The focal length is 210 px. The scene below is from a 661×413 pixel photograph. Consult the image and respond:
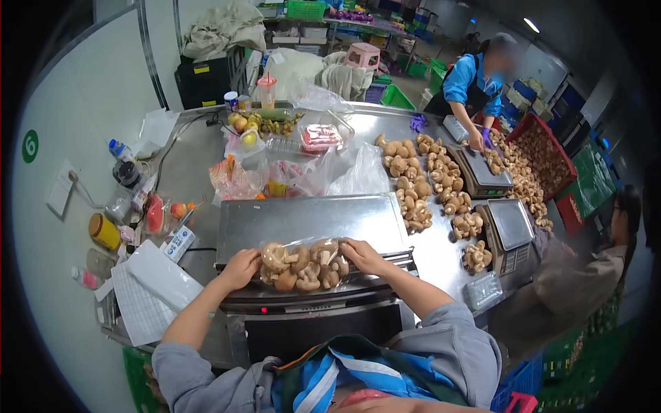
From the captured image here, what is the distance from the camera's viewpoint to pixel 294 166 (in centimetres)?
77.4

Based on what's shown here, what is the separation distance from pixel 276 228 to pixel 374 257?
236 mm

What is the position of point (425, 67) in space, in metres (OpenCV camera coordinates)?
(2.329, -3.518, 4.459)

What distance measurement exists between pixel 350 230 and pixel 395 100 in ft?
8.842

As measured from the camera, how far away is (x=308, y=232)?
19.67 inches

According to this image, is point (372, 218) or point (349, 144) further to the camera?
point (349, 144)

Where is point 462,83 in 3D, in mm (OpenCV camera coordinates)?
(702, -656, 910)

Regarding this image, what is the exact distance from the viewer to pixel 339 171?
2.887 ft

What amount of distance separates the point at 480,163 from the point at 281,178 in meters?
0.993

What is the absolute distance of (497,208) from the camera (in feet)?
2.519

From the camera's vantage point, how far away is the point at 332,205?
55.2 cm

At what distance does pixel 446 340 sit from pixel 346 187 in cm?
61.1

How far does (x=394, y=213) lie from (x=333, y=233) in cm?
18.4

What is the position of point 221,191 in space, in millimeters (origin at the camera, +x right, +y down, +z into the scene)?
(-391, -28, 637)

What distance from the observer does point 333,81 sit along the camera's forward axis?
1752 mm

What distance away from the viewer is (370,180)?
2.610ft

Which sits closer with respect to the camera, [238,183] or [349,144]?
[238,183]

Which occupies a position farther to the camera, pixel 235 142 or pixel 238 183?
pixel 235 142

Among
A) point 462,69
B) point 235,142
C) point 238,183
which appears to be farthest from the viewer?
point 462,69

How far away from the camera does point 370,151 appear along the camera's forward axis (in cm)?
83.5

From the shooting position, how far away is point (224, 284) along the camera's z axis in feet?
1.109

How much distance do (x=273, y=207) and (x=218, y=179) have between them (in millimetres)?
302

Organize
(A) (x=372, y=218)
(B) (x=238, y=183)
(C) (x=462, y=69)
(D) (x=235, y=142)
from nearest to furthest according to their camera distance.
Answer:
(A) (x=372, y=218), (B) (x=238, y=183), (D) (x=235, y=142), (C) (x=462, y=69)
